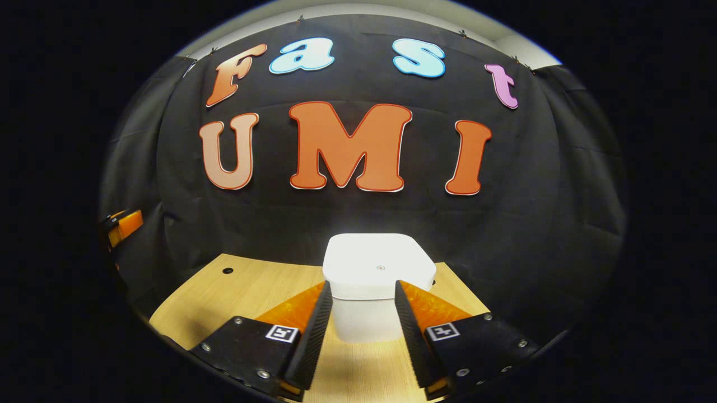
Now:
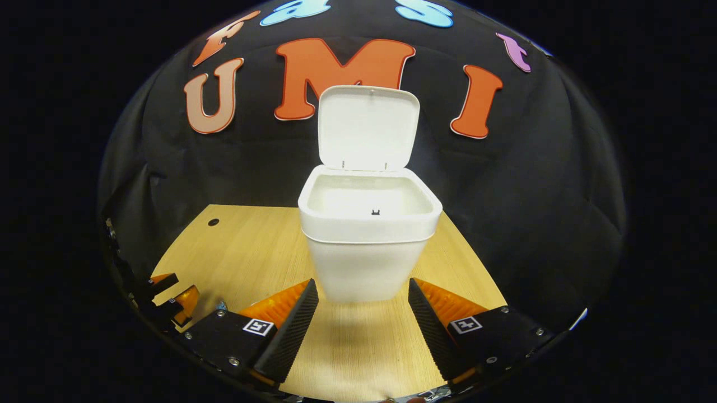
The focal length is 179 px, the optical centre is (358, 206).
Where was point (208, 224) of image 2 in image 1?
[222, 271]
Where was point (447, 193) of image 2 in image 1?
[447, 249]
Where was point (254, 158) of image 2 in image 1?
[270, 218]
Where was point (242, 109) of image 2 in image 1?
[260, 171]
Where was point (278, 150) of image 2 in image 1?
[293, 214]
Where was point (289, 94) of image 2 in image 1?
[303, 163]
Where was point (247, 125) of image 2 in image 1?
[264, 188]
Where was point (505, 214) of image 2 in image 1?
[503, 256]
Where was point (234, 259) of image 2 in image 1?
[250, 307]
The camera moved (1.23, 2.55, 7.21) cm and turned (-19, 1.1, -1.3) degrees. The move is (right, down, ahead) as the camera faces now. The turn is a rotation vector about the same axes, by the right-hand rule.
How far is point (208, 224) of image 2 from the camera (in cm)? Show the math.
In image 1: (222, 271)
Lens distortion: too large to triangulate
Depth: about 51.8 cm
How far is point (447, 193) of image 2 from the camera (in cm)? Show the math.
In image 1: (447, 249)
Lens distortion: too large to triangulate
Depth: about 62.6 cm
